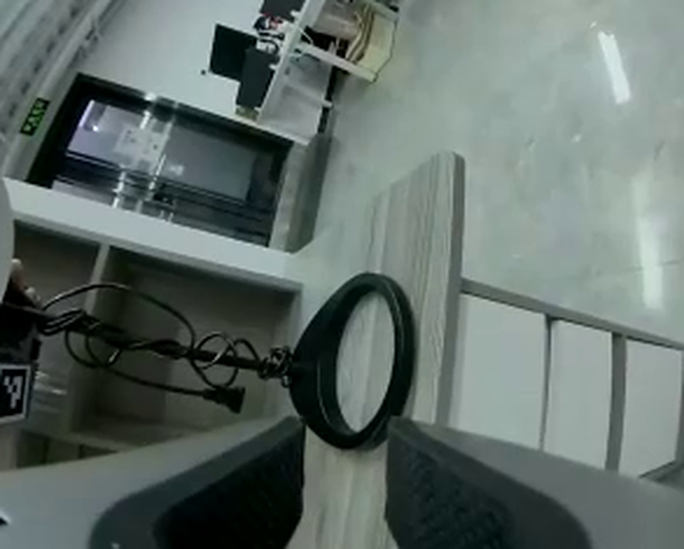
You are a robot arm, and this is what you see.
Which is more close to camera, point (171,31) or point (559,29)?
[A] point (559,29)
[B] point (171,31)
[A]
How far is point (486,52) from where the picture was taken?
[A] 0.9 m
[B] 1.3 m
[B]
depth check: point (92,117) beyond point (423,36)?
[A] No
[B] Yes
[B]
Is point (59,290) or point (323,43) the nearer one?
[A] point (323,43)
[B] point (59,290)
[B]
